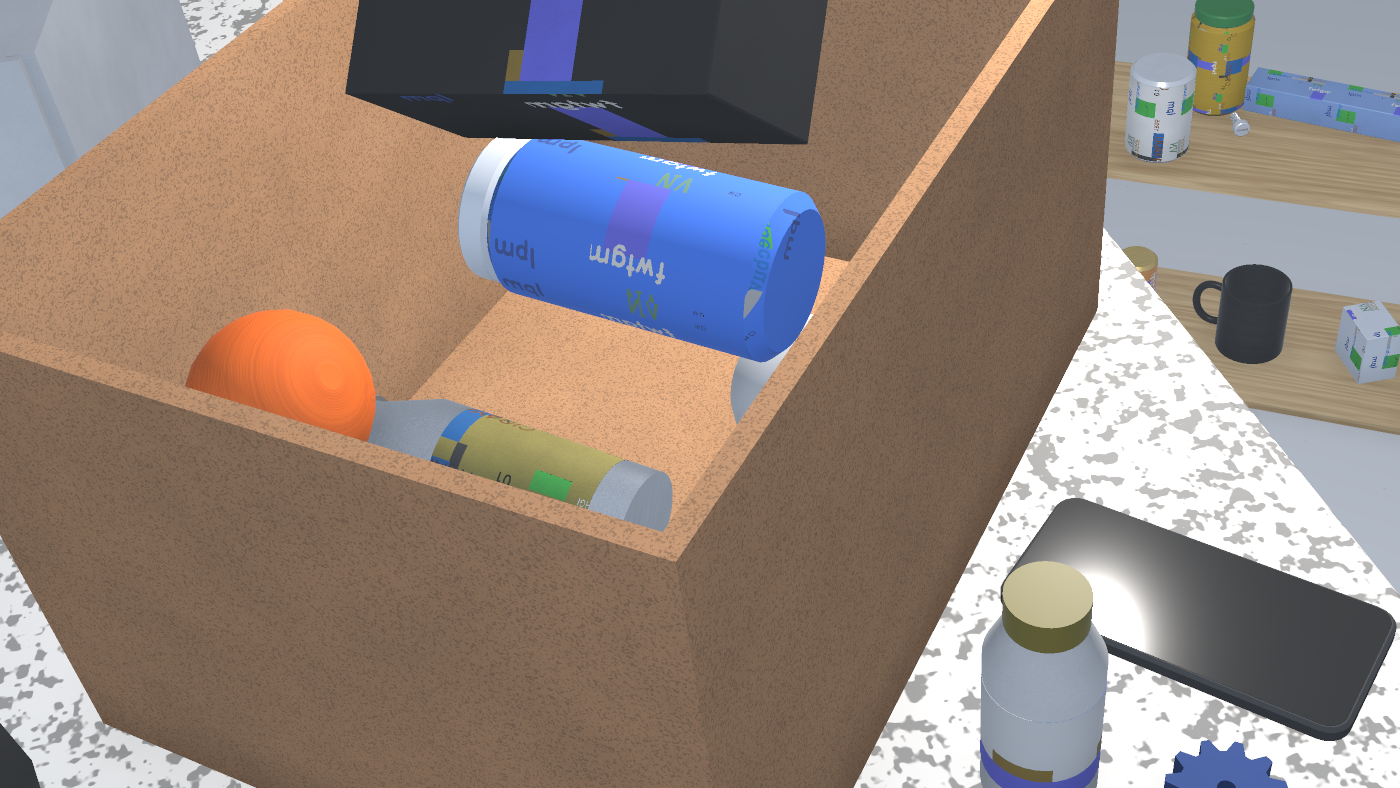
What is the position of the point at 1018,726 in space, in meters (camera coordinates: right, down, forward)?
(0.111, 0.116, 0.578)

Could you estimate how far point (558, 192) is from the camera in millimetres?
697

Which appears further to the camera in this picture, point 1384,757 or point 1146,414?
point 1146,414

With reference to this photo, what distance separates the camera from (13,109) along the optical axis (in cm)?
66.1

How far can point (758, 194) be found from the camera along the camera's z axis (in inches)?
26.65

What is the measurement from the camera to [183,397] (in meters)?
0.500

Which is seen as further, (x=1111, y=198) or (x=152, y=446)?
(x=1111, y=198)

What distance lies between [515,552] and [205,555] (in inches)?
5.69

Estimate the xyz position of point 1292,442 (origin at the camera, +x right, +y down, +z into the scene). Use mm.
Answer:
(735, 60, 2063)

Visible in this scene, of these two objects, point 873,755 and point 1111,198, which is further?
point 1111,198

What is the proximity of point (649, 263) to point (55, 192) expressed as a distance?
227 millimetres

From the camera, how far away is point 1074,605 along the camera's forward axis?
0.555m

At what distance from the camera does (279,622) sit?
557 mm

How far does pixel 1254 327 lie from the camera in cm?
212.2

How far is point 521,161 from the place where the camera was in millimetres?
709

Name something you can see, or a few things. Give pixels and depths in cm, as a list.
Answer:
- bottle (1043, 683): 56.3 cm

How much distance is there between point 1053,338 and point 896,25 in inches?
6.34

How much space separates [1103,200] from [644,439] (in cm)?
24.3
